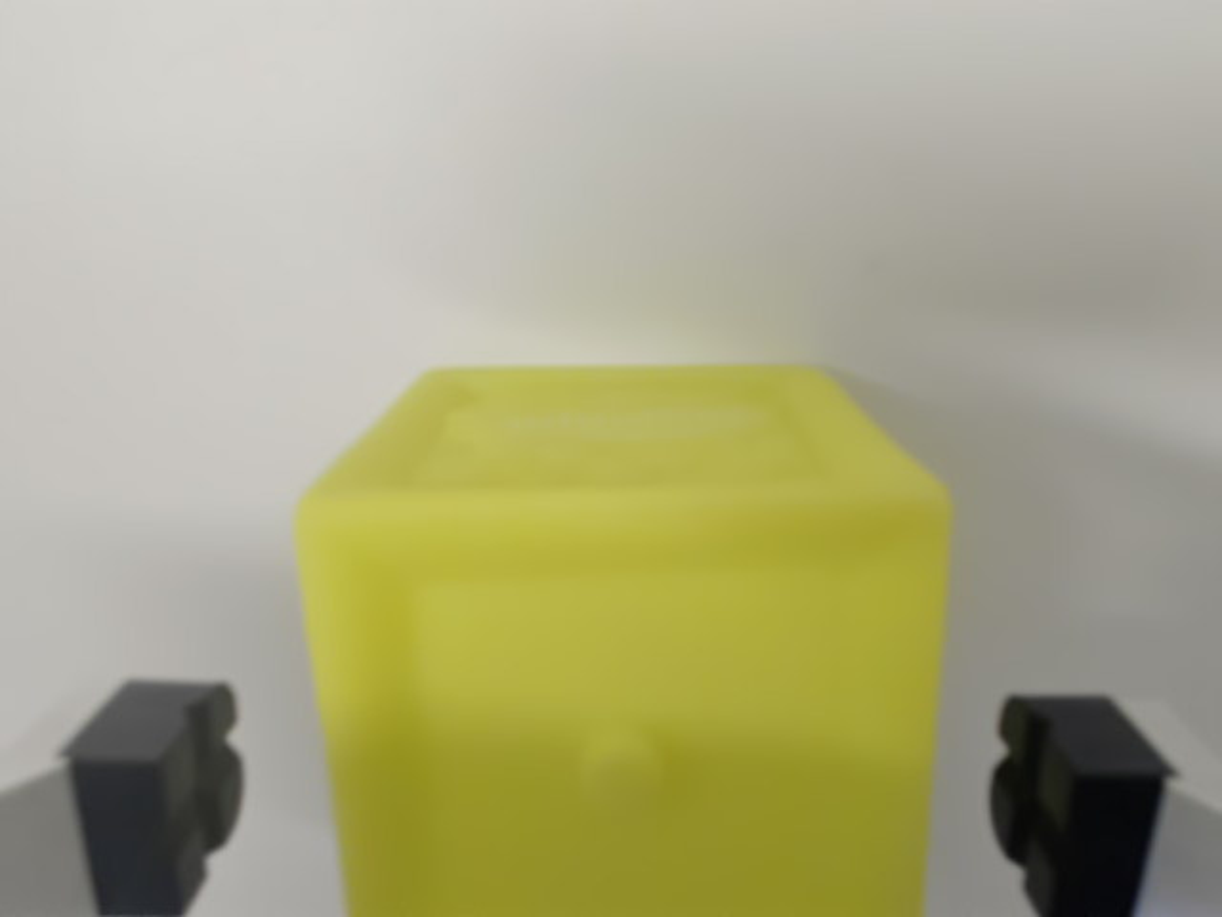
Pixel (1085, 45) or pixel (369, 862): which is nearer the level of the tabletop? pixel (1085, 45)
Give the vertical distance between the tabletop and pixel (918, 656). 53 mm
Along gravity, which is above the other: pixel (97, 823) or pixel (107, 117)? pixel (97, 823)
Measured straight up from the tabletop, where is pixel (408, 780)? 54 mm
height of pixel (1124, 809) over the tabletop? 50 mm
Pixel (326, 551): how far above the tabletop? 54 mm
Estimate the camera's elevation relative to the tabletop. 127 mm
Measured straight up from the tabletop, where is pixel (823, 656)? 53 mm
